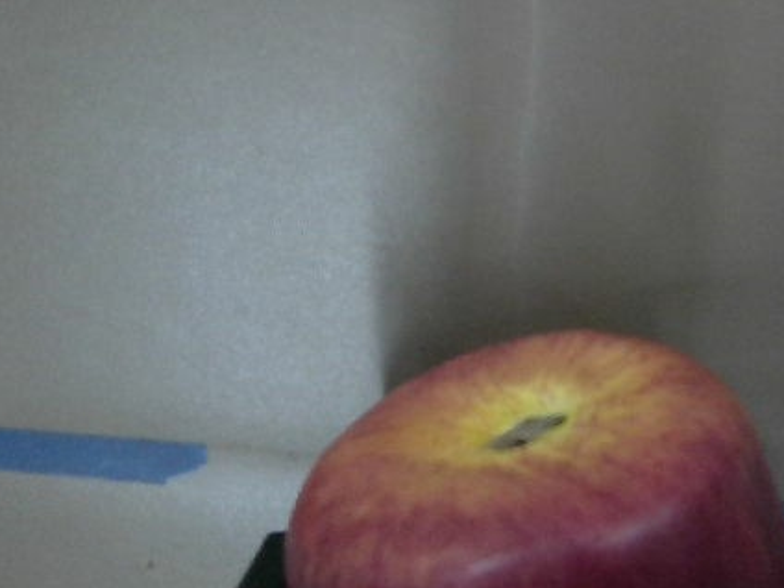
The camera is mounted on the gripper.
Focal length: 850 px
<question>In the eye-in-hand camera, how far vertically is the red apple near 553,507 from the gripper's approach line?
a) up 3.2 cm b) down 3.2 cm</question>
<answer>a)</answer>
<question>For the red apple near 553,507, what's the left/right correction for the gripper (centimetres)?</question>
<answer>Left 0.6 cm</answer>
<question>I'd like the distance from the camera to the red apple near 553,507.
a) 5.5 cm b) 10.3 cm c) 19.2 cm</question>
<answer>b)</answer>
